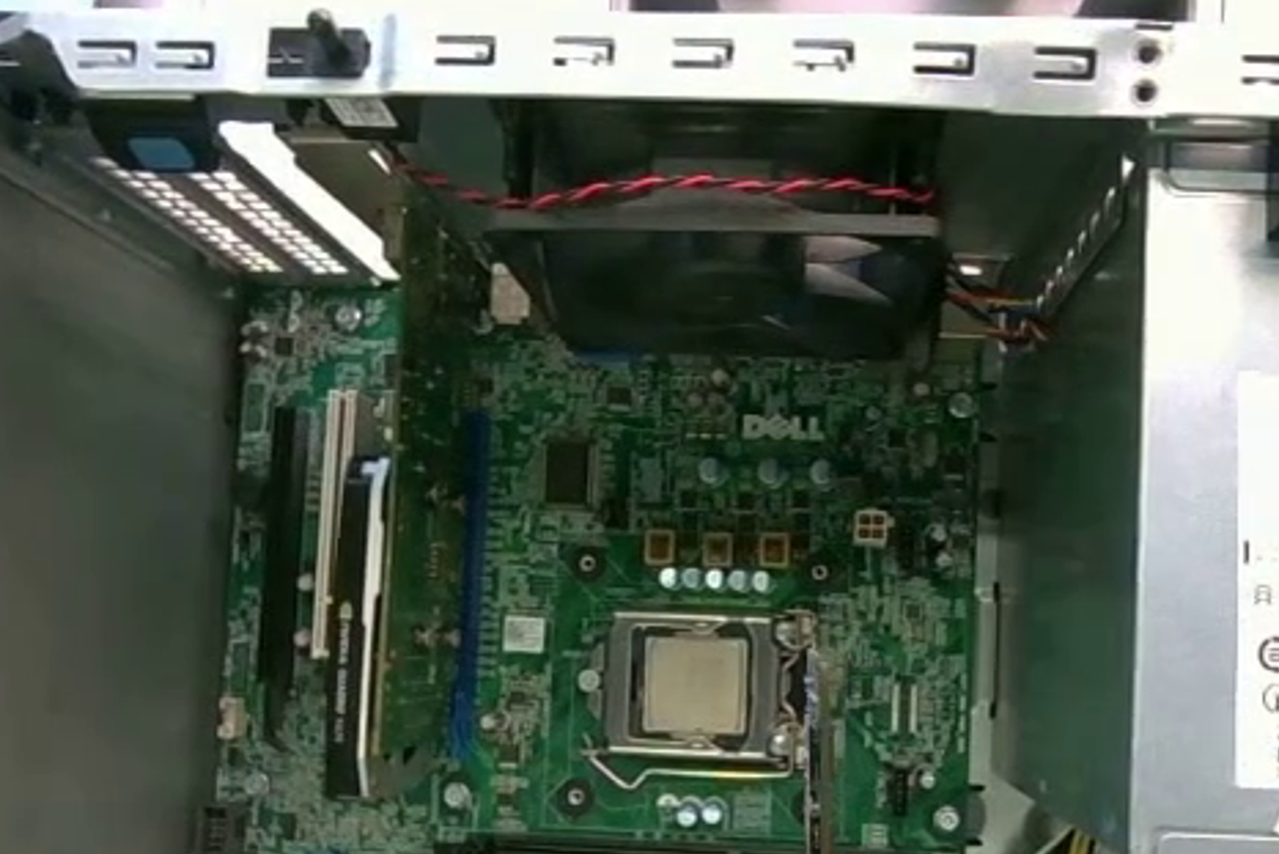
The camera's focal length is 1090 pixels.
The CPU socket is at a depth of 13.5in.
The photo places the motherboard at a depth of 13.9in.
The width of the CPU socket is 2.2in.
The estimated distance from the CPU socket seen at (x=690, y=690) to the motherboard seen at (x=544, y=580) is 2.3in.
